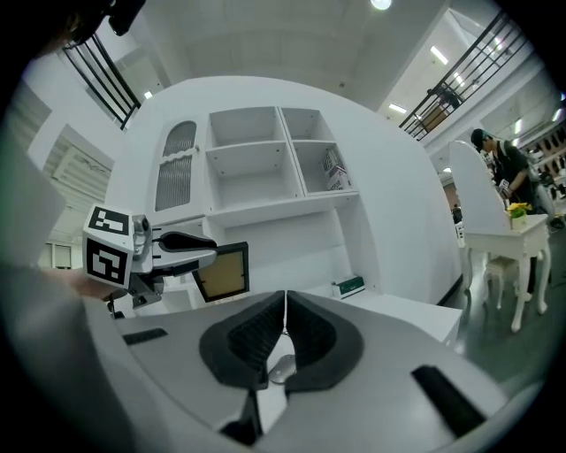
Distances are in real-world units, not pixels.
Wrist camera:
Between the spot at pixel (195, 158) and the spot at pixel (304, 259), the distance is 77.2 cm.
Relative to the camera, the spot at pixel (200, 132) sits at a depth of 53.1 cm.
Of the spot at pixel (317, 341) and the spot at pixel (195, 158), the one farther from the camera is the spot at pixel (195, 158).
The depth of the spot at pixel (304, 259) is 76.7 cm.
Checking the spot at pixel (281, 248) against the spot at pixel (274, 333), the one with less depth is the spot at pixel (274, 333).
